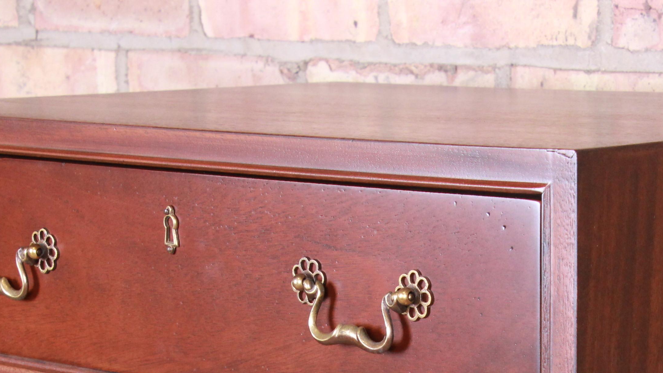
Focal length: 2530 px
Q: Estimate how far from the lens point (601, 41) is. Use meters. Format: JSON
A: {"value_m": 2.16}
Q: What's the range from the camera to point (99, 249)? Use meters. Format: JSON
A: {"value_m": 1.81}
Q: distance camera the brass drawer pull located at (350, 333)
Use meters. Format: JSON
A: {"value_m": 1.64}
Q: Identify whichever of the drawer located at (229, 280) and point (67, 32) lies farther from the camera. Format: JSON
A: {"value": "point (67, 32)"}
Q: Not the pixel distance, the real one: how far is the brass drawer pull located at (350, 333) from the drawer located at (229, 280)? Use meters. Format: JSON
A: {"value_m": 0.13}
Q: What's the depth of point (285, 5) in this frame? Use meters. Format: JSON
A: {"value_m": 2.39}
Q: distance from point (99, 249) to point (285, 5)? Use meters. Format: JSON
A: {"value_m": 0.66}
